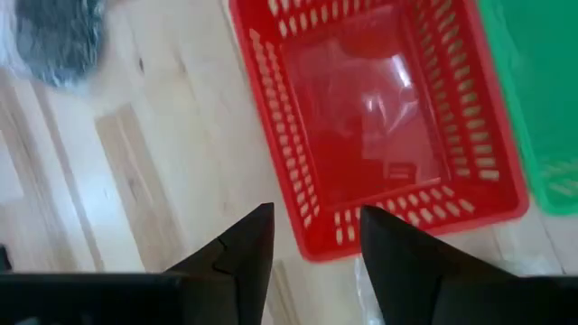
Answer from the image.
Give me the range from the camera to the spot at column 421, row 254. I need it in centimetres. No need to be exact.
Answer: 7cm
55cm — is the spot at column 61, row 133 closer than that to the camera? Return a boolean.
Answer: true
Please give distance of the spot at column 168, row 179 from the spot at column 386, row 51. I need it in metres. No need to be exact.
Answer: 0.18m
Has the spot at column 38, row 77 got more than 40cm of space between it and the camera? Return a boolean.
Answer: false
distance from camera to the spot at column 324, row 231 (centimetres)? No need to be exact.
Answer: 18cm
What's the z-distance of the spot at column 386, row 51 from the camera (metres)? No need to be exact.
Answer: 0.19m
